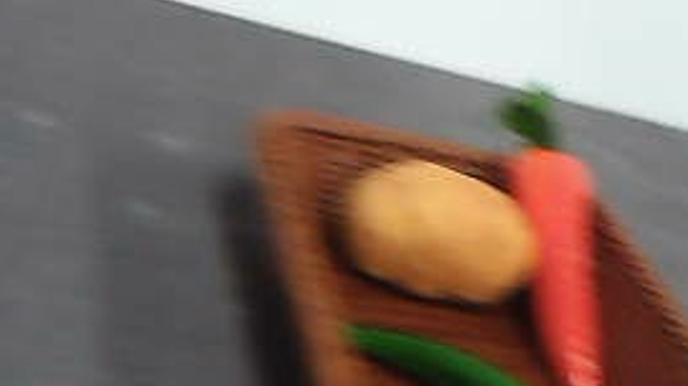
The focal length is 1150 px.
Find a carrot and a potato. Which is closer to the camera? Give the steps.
Carrot: at (549, 181), depth ≈ 57.7 cm
Potato: at (432, 229), depth ≈ 52.2 cm
Comparison: 52.2 < 57.7
Closer to the camera: potato
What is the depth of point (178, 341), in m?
0.467
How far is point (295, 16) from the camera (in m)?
0.794
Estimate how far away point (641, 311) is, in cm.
54.7
